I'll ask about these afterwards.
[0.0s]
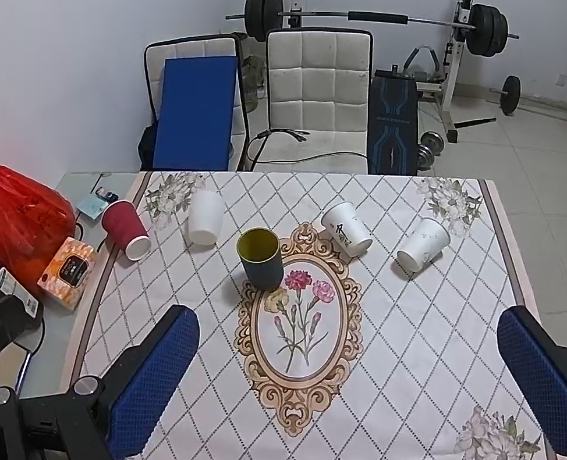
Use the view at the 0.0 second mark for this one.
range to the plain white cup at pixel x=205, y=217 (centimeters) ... 72
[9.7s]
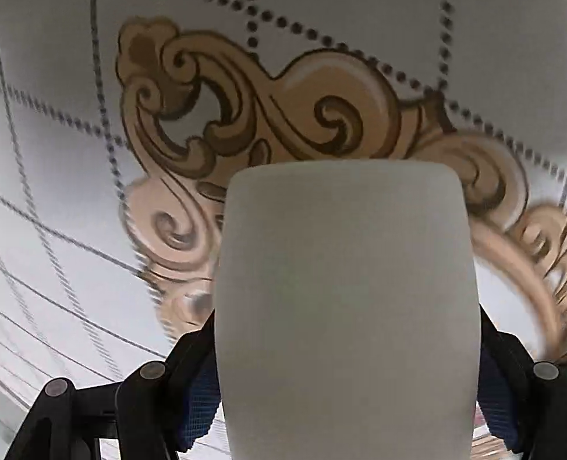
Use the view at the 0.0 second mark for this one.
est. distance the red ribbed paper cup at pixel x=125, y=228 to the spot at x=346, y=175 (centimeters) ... 52
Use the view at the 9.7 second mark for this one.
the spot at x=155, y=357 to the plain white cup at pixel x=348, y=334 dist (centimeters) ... 14
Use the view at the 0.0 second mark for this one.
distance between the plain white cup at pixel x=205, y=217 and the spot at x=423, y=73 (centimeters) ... 217
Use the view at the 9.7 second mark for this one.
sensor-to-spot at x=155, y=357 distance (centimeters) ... 18
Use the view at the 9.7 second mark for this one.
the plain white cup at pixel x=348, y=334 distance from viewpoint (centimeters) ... 7
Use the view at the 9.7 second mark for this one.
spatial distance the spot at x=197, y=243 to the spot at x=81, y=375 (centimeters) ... 17
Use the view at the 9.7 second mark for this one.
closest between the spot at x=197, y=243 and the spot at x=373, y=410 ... spot at x=373, y=410
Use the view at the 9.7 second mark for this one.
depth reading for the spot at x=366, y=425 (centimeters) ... 7
